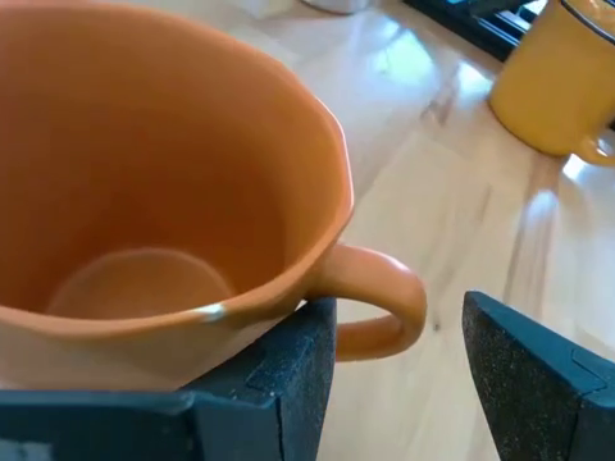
Query: If the orange mug at x=149, y=194 tows the amber-yellow mug at x=588, y=59 behind it, which way is the pair heading in the image, left or right?
Result: left
Query: Between the claim that the orange mug at x=149, y=194 is further left than the amber-yellow mug at x=588, y=59 and the claim that the amber-yellow mug at x=588, y=59 is further left than the orange mug at x=149, y=194, which is correct, the second claim or the first claim?
Result: the first claim
Query: Pulled directly away from the camera, would the orange mug at x=149, y=194 lead the way ahead of the amber-yellow mug at x=588, y=59?
Result: no
Query: In a NumPy image array indexed as img[row, col] with row 0 at the top, is the row index of the amber-yellow mug at x=588, y=59 smaller than that of the orange mug at x=149, y=194?
Result: yes
